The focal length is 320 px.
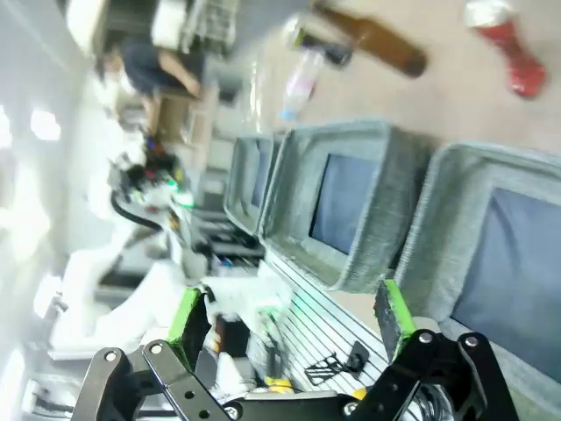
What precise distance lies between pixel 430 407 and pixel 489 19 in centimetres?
56.6

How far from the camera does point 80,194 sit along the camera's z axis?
13.830 ft

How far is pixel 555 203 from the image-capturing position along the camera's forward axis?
231 millimetres

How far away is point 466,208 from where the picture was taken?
0.33 meters

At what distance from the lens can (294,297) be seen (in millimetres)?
934

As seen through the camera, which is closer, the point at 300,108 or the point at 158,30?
the point at 300,108

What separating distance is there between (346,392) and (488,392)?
2.391 feet

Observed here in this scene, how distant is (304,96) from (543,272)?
24.22 inches

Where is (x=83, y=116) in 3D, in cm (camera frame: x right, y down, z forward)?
(-309.2, -157.2, 415.8)

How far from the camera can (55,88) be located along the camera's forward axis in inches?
133.29

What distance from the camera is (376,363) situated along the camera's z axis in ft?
2.02

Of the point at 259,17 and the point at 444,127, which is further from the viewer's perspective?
the point at 259,17

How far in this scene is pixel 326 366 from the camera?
0.76 meters

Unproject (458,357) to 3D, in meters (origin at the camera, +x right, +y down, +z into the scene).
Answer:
(0.059, 0.047, 0.089)

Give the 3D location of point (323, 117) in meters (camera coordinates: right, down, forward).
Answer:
(0.089, -0.207, 0.638)

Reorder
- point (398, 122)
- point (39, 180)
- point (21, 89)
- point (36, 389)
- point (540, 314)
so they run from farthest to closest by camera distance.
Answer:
point (39, 180)
point (21, 89)
point (36, 389)
point (398, 122)
point (540, 314)

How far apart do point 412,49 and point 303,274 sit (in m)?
0.36

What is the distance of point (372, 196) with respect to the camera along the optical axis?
35.0 centimetres

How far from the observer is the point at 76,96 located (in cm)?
398.9

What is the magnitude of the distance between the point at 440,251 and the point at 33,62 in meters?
4.48

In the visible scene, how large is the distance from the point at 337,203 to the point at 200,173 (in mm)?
1870

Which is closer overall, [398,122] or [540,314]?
[540,314]

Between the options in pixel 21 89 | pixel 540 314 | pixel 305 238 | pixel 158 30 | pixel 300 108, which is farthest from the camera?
pixel 158 30
